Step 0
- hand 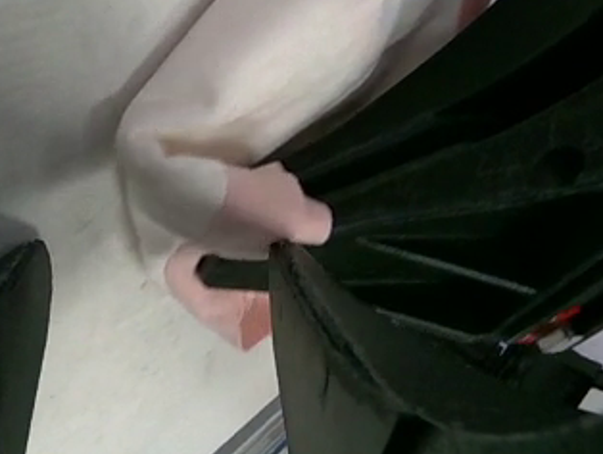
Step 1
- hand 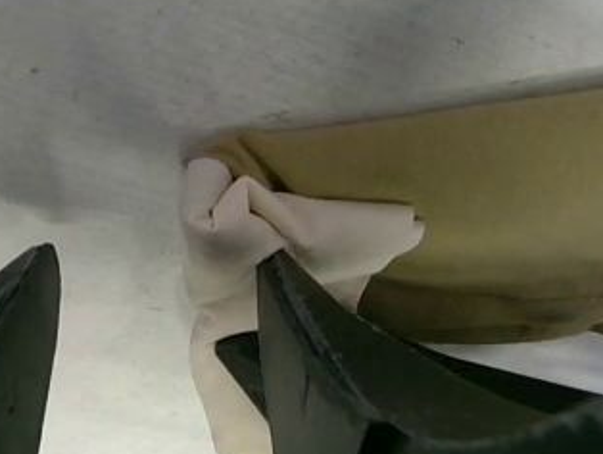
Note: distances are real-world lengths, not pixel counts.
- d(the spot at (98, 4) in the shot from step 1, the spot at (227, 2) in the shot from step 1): 2 centimeters
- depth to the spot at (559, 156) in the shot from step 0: 16 centimeters
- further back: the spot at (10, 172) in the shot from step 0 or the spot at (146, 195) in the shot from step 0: The spot at (146, 195) in the shot from step 0
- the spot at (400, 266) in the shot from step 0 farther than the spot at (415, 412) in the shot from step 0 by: 12 centimeters
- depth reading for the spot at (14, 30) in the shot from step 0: 11 centimeters
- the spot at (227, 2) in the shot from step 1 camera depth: 12 centimeters
